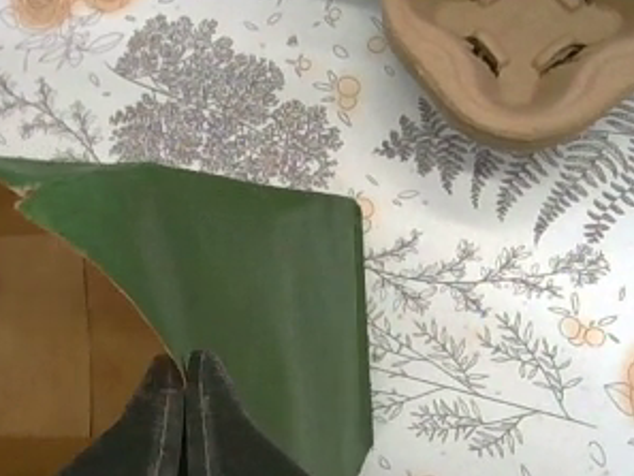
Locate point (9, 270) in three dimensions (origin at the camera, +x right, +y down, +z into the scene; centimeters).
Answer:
(-14.4, 1.5, 37.7)

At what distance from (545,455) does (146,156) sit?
0.235 meters

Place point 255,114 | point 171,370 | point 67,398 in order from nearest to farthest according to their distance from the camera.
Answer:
point 171,370, point 67,398, point 255,114

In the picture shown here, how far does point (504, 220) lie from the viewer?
392 mm

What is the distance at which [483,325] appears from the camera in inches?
15.24

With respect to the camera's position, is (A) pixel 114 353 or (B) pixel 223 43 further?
(B) pixel 223 43

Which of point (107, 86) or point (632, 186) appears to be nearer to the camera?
point (632, 186)

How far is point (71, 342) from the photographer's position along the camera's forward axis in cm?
37.6

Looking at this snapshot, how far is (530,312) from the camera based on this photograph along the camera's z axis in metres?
0.385

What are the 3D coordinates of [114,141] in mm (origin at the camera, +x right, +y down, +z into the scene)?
(-106, -50, 430)

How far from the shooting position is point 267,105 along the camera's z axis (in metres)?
0.418

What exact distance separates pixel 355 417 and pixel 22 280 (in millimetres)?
165

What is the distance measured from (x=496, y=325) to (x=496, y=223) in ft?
0.151

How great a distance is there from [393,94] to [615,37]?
9.8 cm

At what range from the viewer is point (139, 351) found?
0.380 metres

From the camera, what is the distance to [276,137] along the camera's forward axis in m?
0.415

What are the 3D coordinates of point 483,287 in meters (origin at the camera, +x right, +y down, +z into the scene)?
(0.073, 0.022, 0.389)

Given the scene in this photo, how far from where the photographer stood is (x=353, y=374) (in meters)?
0.348

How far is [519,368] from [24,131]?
0.278 metres

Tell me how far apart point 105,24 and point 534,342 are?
26.8cm

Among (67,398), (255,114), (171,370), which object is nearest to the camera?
(171,370)

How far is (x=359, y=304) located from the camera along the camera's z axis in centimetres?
37.6
